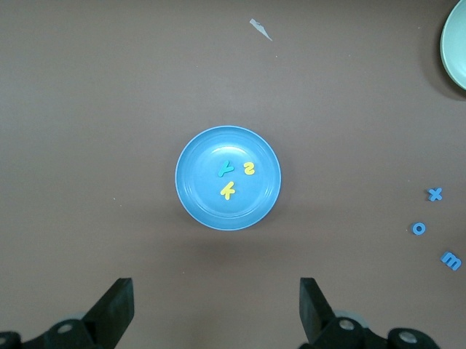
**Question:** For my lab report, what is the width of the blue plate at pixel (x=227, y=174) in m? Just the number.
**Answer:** 0.196

